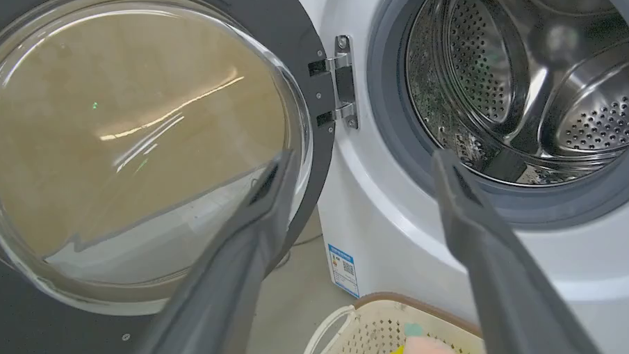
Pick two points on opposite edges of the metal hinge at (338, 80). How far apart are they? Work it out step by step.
Physical size ~ 11.4 cm
Edges: (335, 41), (342, 120)
Apparent size = sqrt((342 - 335)**2 + (120 - 41)**2) = 79 px
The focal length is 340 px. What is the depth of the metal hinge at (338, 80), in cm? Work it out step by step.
Depth = focal length * physical size / apparent size = 340 * 11.4 / 79 = 49.1 cm
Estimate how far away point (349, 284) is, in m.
0.700
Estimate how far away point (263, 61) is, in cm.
42.4
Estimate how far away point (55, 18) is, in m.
0.316
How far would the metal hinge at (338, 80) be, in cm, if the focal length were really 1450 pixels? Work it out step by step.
Depth = focal length * physical size / apparent size = 1450 * 11.4 / 79 = 209.2 cm
